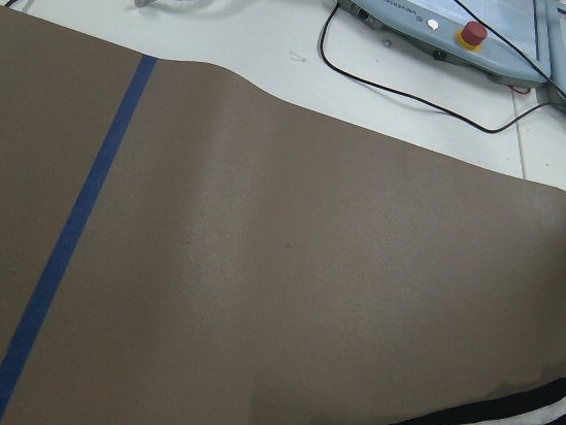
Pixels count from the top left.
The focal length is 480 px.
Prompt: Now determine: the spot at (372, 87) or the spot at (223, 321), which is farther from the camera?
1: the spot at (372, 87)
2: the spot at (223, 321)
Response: 1: the spot at (372, 87)

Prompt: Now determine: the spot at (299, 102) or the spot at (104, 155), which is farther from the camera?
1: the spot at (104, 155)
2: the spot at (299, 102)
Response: 2: the spot at (299, 102)

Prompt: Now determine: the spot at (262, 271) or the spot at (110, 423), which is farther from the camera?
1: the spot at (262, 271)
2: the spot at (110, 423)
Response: 1: the spot at (262, 271)

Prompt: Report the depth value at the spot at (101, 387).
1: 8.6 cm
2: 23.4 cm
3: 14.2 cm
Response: 2: 23.4 cm

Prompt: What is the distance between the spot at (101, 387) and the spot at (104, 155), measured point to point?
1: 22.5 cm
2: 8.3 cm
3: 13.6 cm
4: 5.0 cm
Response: 3: 13.6 cm

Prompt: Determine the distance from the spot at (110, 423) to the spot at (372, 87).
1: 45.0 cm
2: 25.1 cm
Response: 1: 45.0 cm

